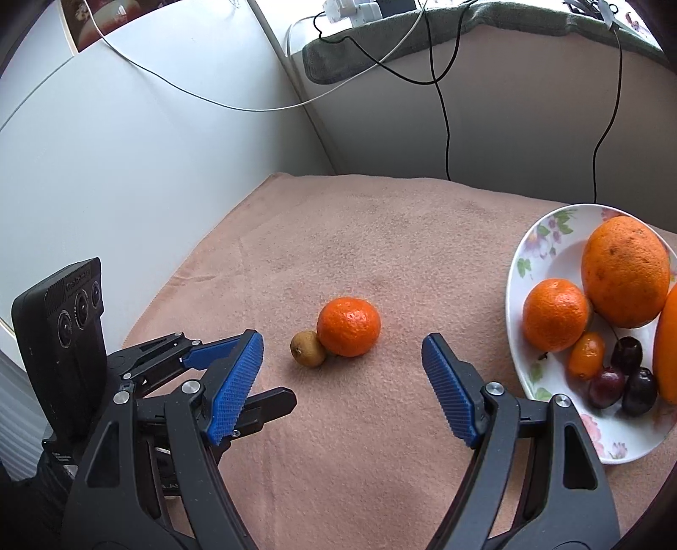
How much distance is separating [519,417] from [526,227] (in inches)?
6.99

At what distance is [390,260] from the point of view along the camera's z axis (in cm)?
21.0

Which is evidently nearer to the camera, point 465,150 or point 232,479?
point 232,479

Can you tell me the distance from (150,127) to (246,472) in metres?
0.397

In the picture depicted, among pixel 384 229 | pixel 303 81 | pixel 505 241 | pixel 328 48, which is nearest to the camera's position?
pixel 505 241

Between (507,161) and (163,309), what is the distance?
0.522 m

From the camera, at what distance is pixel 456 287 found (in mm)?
172

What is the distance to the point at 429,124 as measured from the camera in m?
0.326

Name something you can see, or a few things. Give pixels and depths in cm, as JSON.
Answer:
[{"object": "flowered plate", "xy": [546, 236], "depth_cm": 13.5}, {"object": "mandarin", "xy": [348, 325], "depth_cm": 15.1}, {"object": "kiwi", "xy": [308, 348], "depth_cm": 16.4}]

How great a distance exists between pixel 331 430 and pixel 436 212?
198 mm

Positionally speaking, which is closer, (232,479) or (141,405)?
(141,405)

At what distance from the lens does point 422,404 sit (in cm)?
13.2

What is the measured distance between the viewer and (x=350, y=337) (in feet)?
0.494

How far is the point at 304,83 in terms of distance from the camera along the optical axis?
1.272ft

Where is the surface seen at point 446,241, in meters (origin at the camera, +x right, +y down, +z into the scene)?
(0.087, -0.021, 0.201)

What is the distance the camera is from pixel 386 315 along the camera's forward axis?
7.12 inches

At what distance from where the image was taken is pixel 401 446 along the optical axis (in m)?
0.119

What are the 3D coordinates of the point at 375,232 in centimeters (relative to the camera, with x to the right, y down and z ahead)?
(3.2, -3.3, 23.7)
